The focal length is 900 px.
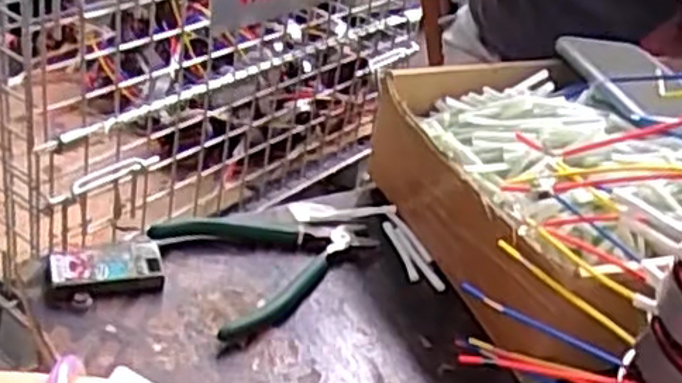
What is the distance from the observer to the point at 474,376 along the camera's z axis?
540mm

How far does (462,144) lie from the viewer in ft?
2.01

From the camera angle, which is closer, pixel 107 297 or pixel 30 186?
pixel 107 297

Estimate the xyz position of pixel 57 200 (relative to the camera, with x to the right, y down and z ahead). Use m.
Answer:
(-0.333, 0.010, 1.065)

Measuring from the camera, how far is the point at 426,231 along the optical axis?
0.64 metres

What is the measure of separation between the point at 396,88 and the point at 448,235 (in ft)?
0.44

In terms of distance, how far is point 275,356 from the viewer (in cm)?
53.7

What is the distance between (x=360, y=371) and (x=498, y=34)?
655 millimetres

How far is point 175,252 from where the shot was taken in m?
0.60

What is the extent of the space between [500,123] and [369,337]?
0.18 m

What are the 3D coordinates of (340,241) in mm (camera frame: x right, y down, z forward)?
(0, 34, 619)

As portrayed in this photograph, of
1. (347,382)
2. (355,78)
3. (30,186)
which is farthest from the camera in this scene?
(355,78)

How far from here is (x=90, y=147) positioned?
1.09 meters

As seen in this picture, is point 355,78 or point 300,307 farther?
point 355,78

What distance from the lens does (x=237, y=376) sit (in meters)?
0.52

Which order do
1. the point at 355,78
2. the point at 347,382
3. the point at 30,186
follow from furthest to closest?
the point at 355,78, the point at 30,186, the point at 347,382

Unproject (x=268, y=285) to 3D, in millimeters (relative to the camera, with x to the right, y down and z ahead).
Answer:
(-46, 60, 583)

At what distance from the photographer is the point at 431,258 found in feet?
2.07

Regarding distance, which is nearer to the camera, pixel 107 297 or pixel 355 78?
pixel 107 297

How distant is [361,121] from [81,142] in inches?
24.80

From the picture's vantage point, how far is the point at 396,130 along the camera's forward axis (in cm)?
63.9

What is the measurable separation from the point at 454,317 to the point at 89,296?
23.0 cm

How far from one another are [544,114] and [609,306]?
0.601ft
